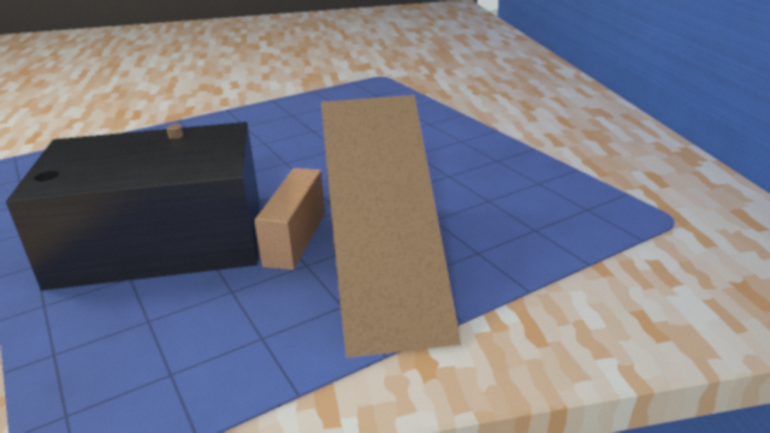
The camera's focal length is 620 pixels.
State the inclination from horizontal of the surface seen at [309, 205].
90 degrees

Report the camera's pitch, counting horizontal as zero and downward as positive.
31 degrees

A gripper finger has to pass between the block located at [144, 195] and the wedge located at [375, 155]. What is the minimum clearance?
5 cm

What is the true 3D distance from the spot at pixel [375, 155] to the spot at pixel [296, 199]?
6 cm

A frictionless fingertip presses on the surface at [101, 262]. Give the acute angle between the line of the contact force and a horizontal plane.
0 degrees

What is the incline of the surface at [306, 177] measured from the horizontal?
1 degree

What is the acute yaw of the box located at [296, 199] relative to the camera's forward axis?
13 degrees

